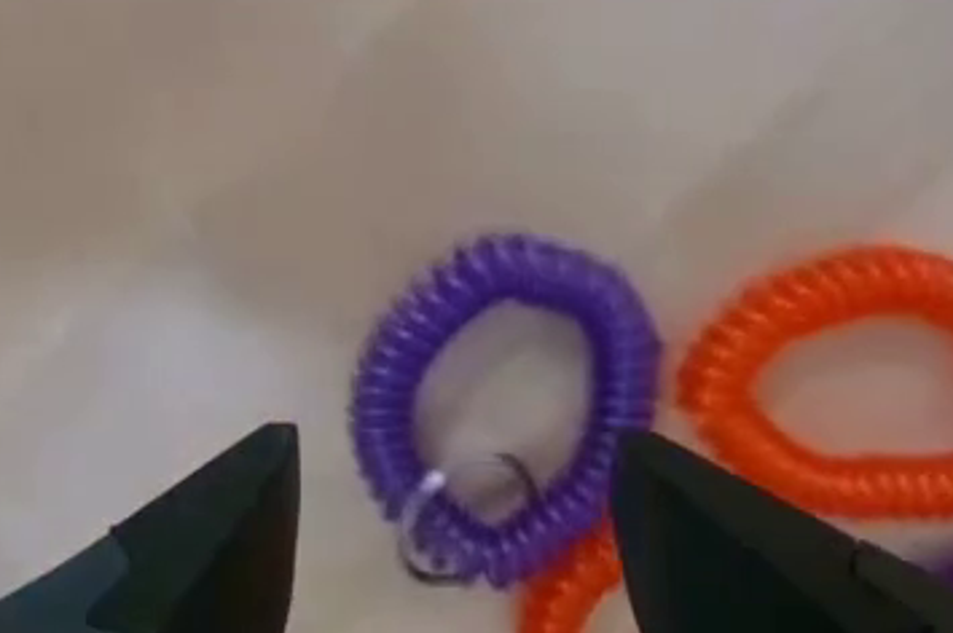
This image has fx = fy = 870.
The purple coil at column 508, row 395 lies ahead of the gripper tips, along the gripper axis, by 1.3in.
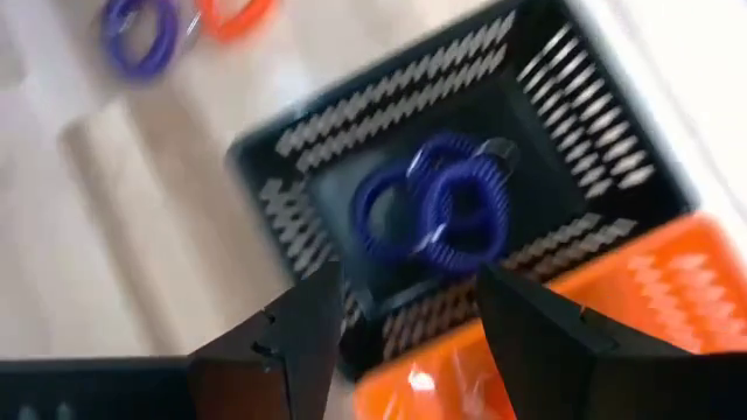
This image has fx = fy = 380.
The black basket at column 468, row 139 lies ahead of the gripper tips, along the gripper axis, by 4.1in.
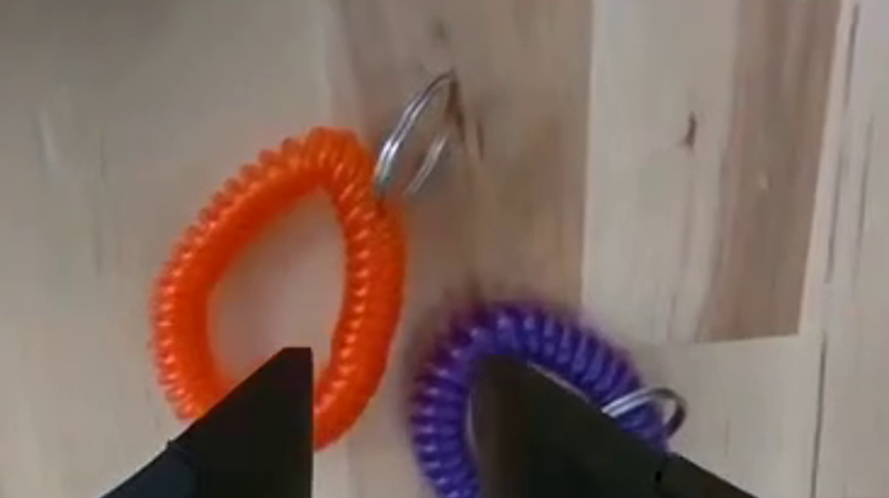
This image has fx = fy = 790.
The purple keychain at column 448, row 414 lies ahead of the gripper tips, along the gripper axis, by 1.1in.
